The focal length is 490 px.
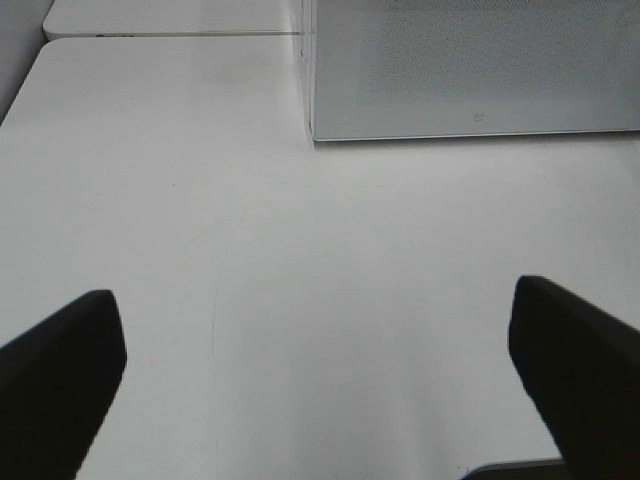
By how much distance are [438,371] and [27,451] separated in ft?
1.104

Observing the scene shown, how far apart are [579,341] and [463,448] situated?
28.6 centimetres

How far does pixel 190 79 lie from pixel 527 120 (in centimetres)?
40.1

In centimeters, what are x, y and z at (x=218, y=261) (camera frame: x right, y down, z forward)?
(-8.9, 3.9, 44.0)

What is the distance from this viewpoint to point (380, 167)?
0.525 metres

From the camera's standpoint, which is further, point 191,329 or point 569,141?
point 569,141

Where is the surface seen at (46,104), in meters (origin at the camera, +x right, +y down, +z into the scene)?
(-0.317, -0.132, 0.581)

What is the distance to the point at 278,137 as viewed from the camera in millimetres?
553

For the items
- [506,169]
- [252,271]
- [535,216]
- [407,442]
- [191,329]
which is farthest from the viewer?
[506,169]

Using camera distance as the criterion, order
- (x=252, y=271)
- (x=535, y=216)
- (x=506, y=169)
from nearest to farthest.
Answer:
(x=252, y=271), (x=535, y=216), (x=506, y=169)

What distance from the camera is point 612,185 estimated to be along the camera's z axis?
51.5 cm

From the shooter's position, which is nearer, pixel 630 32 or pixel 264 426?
pixel 264 426

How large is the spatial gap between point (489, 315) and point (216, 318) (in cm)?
22.5

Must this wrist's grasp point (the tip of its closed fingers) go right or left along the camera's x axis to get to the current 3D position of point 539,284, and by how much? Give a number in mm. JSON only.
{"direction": "right", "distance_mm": 50}

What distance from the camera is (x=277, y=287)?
424mm

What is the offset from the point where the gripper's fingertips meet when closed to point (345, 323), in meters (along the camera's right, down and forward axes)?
(0.022, 0.054, 0.282)

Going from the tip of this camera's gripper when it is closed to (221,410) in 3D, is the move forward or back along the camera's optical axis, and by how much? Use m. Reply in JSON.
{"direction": "forward", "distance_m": 0.234}

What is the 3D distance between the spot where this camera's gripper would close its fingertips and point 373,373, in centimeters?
27.3

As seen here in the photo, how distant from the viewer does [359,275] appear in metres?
0.434

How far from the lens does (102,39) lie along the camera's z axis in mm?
678

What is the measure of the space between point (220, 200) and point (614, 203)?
1.290 ft

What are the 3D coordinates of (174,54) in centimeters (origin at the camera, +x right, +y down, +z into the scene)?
(-19.1, -21.7, 66.0)

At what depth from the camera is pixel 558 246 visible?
1.514ft

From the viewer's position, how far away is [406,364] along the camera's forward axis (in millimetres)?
381

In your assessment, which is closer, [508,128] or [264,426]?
[264,426]

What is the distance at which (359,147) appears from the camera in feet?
1.790

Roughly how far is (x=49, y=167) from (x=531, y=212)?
48.9cm
